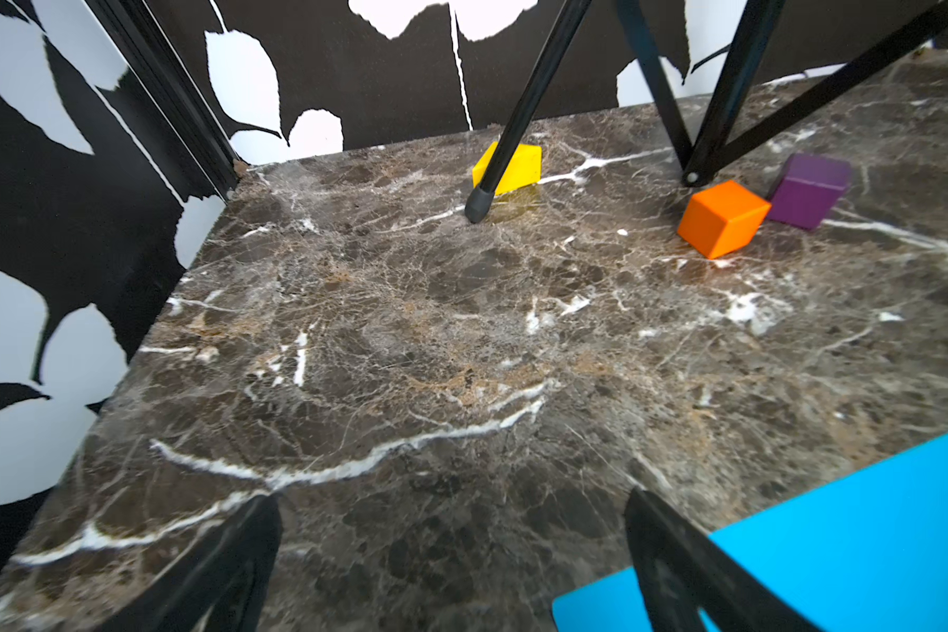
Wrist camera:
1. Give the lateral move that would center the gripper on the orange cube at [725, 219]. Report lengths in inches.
6.4 to the right
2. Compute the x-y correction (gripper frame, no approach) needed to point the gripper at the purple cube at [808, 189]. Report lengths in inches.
8.6 to the right; 2.0 up
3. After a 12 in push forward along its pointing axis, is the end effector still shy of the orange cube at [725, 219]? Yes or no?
No
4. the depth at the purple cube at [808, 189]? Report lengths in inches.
8.4
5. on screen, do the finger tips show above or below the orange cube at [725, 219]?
Below
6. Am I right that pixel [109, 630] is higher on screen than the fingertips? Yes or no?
No
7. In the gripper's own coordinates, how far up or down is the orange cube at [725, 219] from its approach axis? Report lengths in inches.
1.5 up
